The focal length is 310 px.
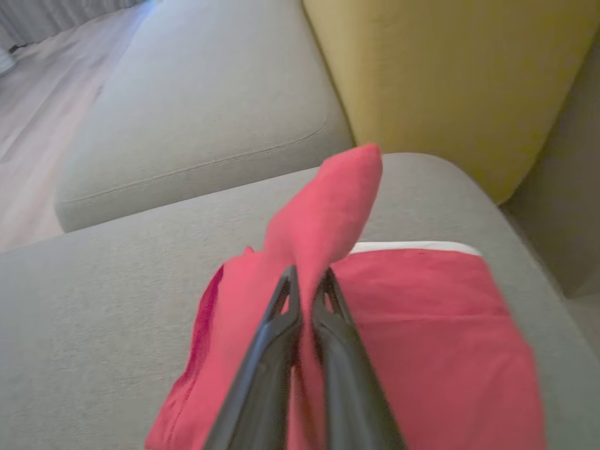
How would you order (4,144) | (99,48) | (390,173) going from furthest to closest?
1. (99,48)
2. (4,144)
3. (390,173)

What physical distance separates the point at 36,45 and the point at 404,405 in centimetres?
401.9

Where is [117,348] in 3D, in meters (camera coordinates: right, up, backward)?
(-0.162, -0.110, -0.265)

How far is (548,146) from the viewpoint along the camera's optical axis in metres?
0.49

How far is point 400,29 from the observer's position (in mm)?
352

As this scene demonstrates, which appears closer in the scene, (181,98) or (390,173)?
(390,173)

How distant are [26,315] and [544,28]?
652 millimetres

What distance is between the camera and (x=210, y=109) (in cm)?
54.8

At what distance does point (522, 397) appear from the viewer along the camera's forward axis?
6.76 inches

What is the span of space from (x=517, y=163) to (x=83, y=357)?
2.111 feet

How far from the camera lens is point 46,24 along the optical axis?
2.88 meters

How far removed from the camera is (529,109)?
1.402 feet

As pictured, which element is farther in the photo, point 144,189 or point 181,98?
point 181,98

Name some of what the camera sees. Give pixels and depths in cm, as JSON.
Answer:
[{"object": "red T-shirt", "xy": [422, 325], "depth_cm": 19.5}]

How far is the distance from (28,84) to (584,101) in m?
2.95

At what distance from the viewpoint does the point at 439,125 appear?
1.433 ft

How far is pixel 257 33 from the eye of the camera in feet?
2.39

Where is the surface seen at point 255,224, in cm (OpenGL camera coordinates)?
(-4.9, 0.1, -34.0)
